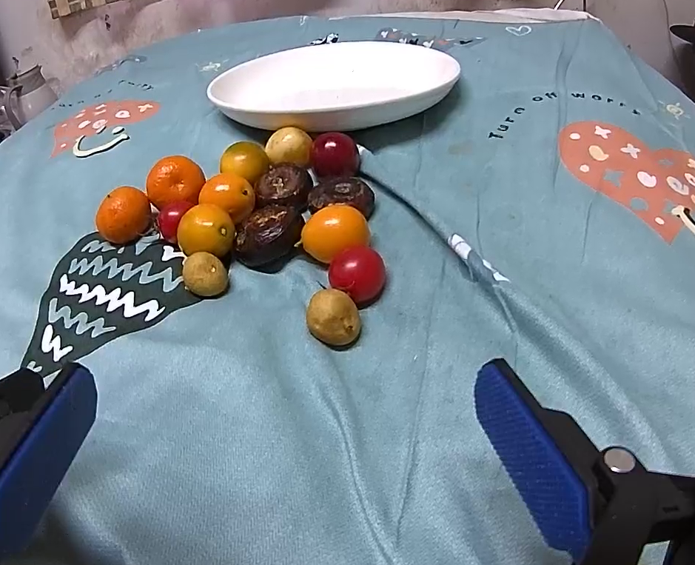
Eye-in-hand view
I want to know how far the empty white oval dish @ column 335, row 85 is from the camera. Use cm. The depth is 48.4 centimeters.
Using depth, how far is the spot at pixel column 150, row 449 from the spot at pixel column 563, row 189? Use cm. It comes to 29.5 centimeters.
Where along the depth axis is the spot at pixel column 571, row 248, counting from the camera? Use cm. Roughly 25.3 centimeters.
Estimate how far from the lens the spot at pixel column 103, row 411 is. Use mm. Approximately 197 millimeters.
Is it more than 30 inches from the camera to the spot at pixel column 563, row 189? nope
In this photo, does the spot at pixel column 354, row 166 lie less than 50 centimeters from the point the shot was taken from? yep
